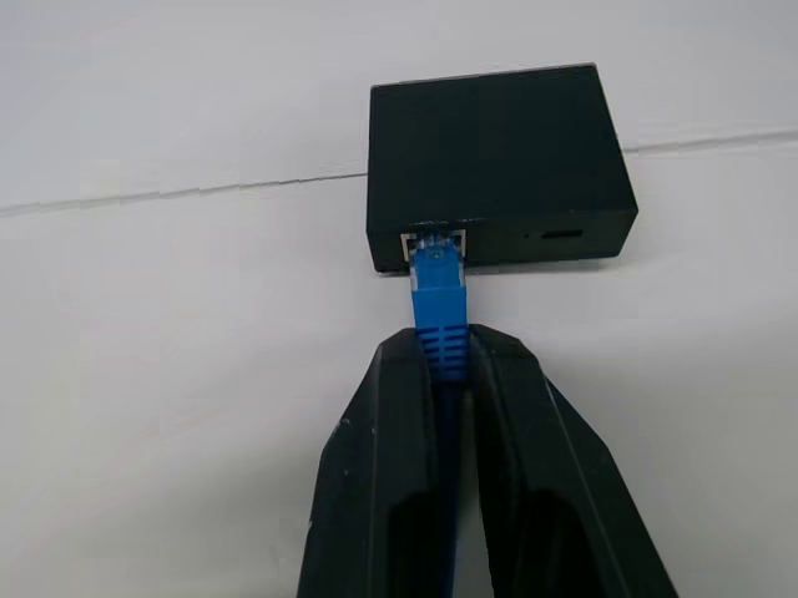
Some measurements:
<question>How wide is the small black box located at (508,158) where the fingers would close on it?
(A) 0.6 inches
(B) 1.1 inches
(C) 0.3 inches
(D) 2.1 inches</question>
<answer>D</answer>
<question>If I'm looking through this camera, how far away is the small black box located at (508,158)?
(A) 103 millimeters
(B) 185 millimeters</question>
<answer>A</answer>
